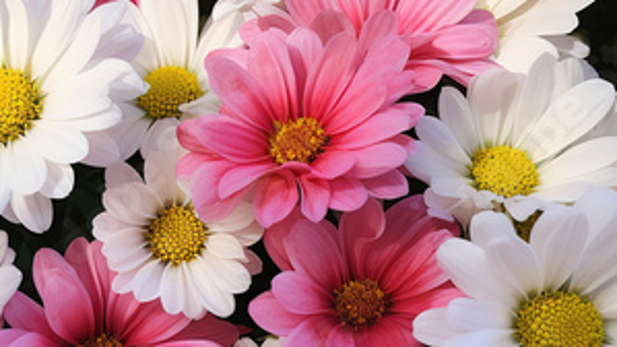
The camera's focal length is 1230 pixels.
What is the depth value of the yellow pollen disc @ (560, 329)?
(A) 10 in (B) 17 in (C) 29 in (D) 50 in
A
